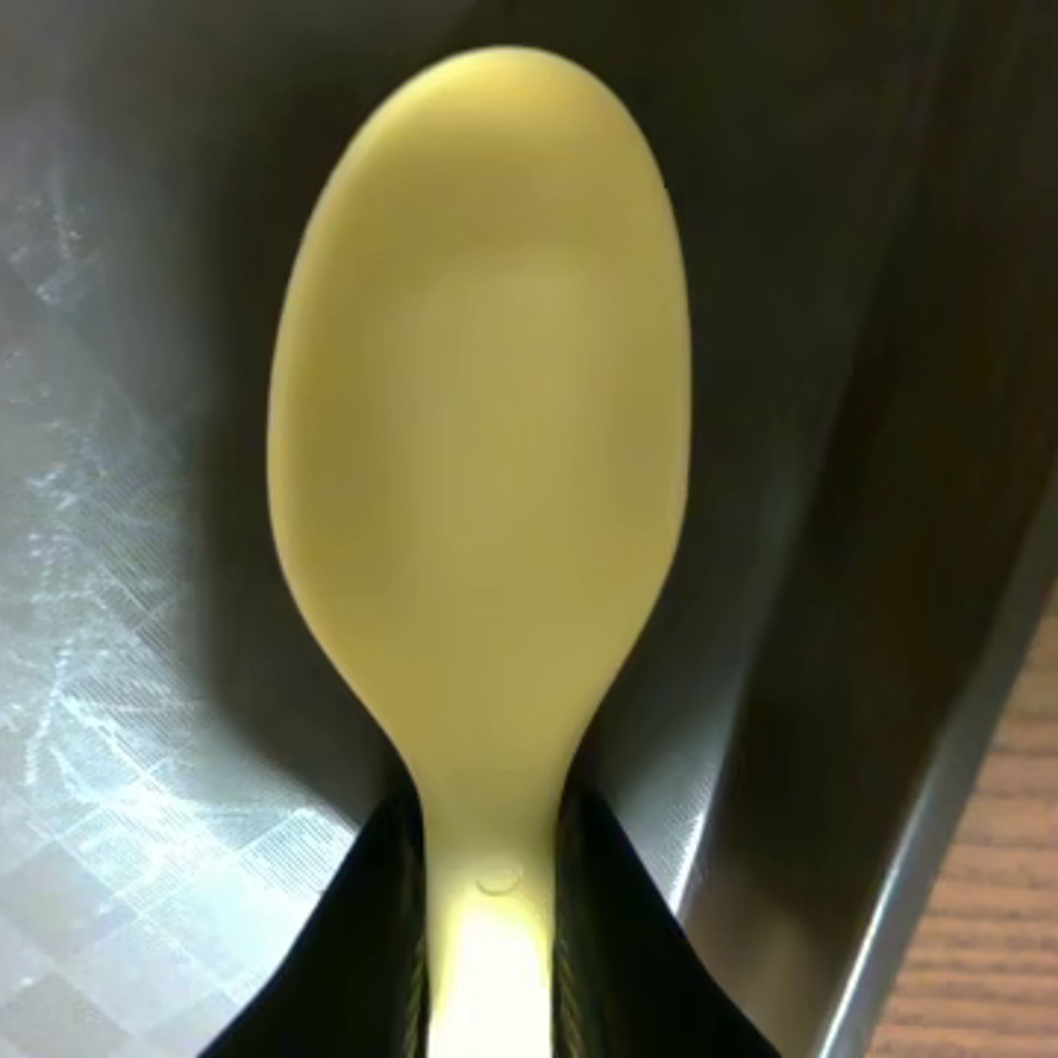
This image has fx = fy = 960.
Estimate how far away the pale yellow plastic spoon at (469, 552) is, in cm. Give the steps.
True size ≈ 3.2 cm
Edges: (277, 552), (674, 552)
Apparent size = 674 - 277 = 397 px
Depth = focal length · true size / apparent size = 960 · 3.2 / 397 = 7.7 cm
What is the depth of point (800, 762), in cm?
9.5
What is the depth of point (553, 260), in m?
0.07
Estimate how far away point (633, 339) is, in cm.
7.3
